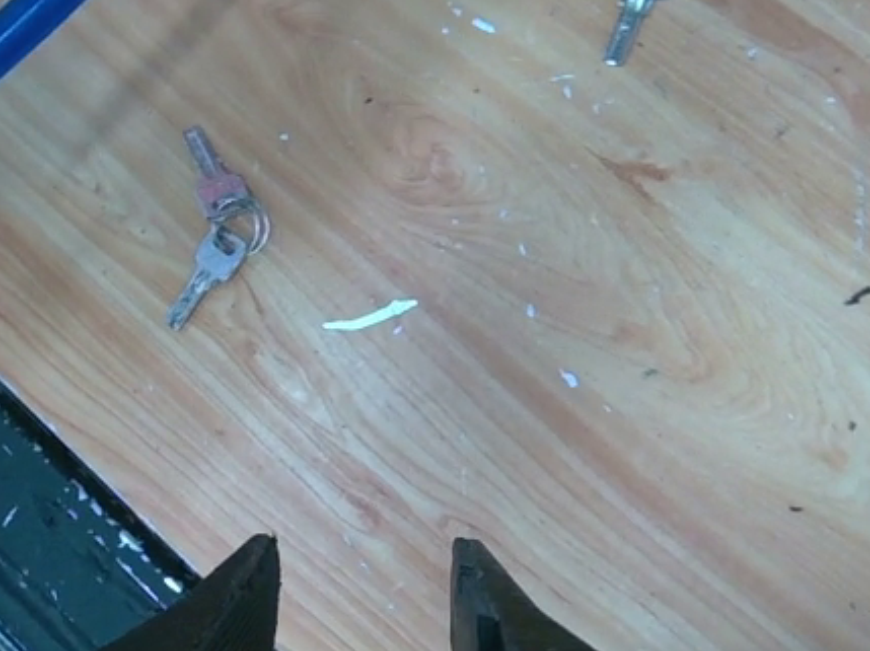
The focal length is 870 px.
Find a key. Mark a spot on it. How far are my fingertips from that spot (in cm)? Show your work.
Where the fingertips would meet: pixel (366, 561), depth ≈ 14.9 cm
Key: pixel (222, 250), depth ≈ 31.3 cm
Ahead = object depth − fingertip depth = 31.3 − 14.9 = 16.4 cm
Right of the fingertips ≈ -5.9 cm
Down from the fingertips ≈ -9.0 cm
Distance = √(ahead² + right² + down²) = √(16.4² + (-5.9)² + (-9.0)²) = 19.6 cm
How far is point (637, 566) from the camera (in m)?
0.283
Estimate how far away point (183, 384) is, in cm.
31.7
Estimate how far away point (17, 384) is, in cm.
33.2
